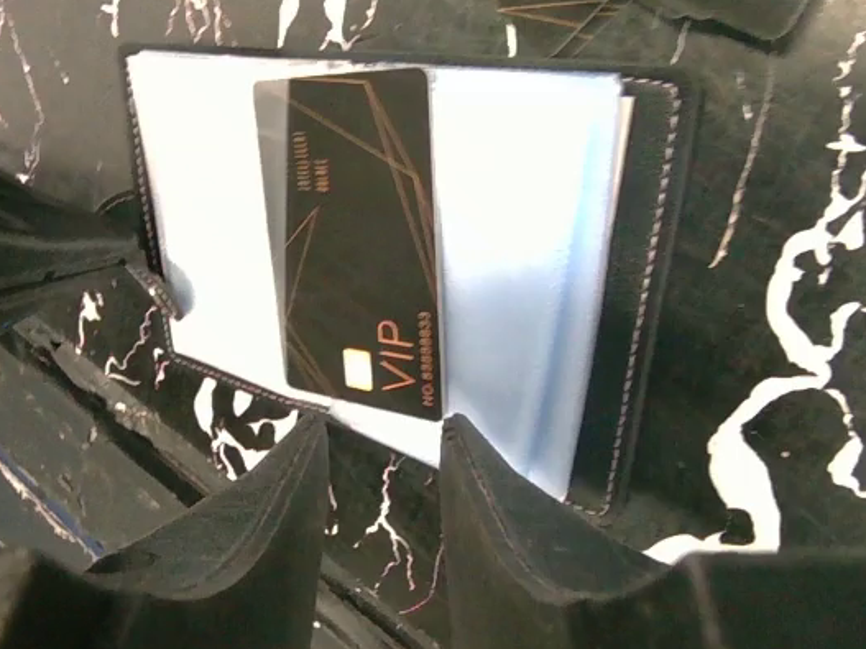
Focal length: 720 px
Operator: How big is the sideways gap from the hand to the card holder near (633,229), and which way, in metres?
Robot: 0.052 m to the right
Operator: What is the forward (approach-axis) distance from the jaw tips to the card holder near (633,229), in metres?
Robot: around 0.029 m
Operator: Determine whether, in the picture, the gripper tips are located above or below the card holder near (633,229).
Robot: below
